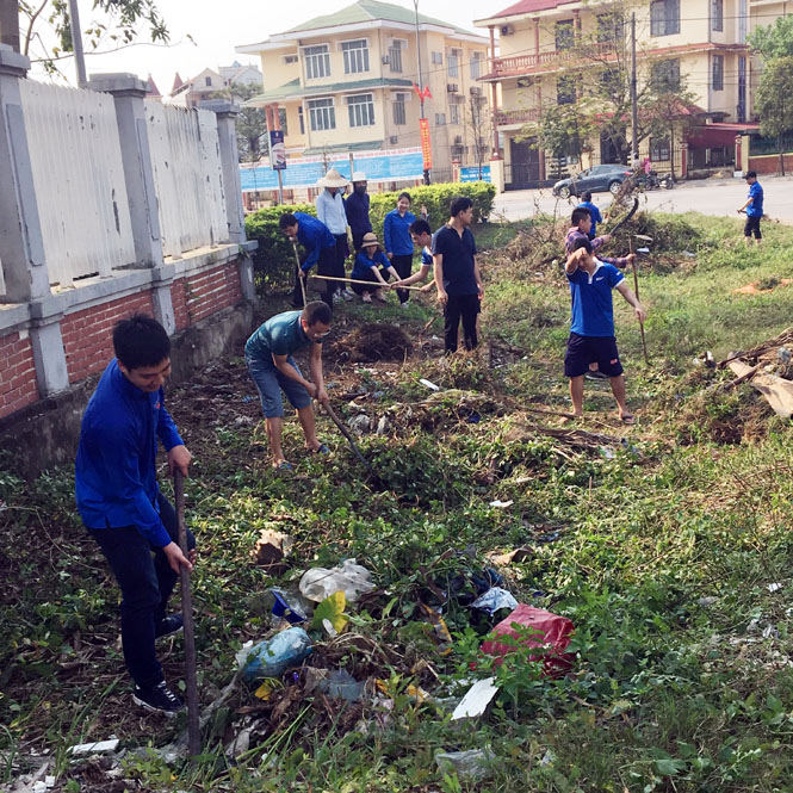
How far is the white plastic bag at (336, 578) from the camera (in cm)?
435.2
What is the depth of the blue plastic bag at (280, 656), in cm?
374.4
